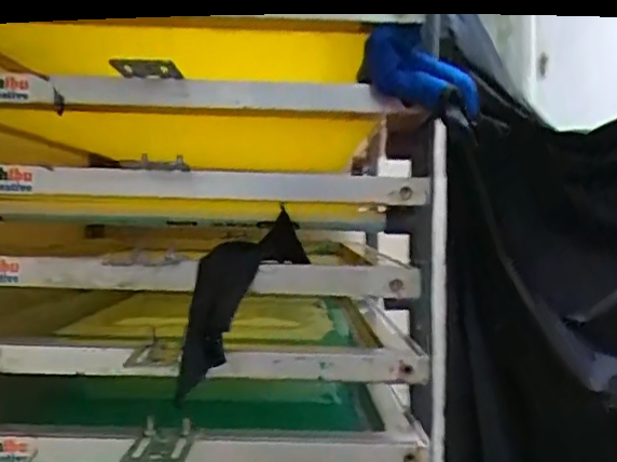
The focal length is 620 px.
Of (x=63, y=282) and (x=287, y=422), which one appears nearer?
(x=63, y=282)

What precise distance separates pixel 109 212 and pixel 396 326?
322mm

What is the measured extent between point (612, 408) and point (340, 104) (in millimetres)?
811

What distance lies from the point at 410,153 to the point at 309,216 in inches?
4.89

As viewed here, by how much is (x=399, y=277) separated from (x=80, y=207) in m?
0.32

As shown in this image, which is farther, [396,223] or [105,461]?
[396,223]

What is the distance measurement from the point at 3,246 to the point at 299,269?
41.2 cm

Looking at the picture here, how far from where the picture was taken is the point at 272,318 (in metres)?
0.82

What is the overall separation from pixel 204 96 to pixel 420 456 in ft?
1.30

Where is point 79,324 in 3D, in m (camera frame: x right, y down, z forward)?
(-0.286, 0.117, 0.777)

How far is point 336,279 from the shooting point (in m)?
0.54

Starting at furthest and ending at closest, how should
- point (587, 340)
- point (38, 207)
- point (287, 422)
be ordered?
1. point (587, 340)
2. point (287, 422)
3. point (38, 207)

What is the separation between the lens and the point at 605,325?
123.1 centimetres

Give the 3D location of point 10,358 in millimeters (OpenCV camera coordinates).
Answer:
(-262, 112, 546)

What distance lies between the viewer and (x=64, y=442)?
54.1 centimetres

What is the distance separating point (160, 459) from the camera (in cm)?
50.5

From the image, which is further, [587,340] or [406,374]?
[587,340]

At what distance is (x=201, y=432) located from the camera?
0.56m

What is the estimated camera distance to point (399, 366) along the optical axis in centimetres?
55.2

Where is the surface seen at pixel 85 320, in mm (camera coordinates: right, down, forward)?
(-276, 110, 772)

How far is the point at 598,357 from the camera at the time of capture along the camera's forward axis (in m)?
1.22

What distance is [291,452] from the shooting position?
551 mm

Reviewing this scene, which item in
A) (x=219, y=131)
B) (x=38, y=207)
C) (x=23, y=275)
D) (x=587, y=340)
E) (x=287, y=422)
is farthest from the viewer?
(x=587, y=340)
